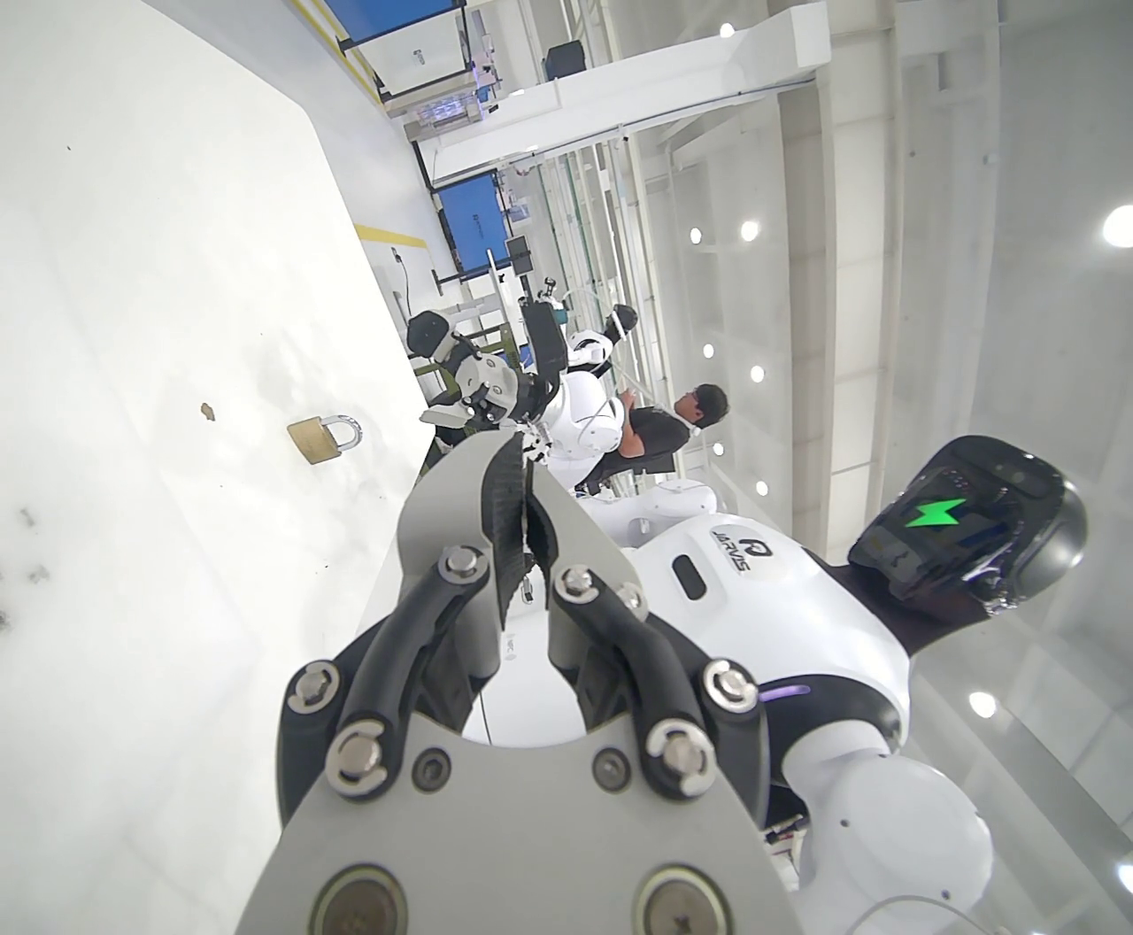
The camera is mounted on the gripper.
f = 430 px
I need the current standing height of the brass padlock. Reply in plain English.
As it sits, the brass padlock is 1.1 in tall.
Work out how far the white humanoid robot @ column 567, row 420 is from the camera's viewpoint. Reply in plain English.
The distance between the lens and the white humanoid robot @ column 567, row 420 is 20.3 in.
